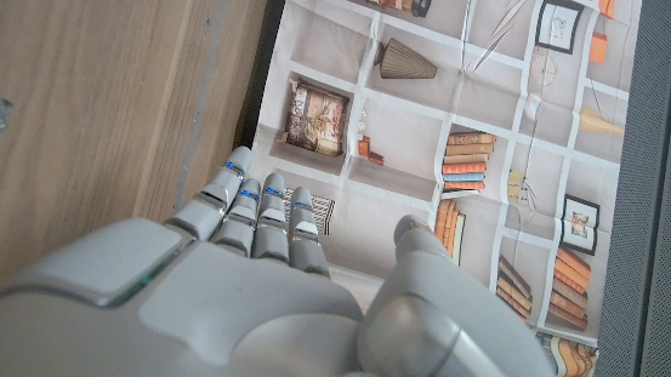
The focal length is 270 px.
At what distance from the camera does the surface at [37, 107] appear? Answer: 124 millimetres
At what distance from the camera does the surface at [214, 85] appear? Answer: 350 millimetres
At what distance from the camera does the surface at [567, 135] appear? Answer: 646 millimetres
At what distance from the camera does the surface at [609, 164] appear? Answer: 661 millimetres
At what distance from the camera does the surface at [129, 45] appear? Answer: 179 millimetres
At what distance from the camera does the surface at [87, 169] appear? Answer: 164 millimetres
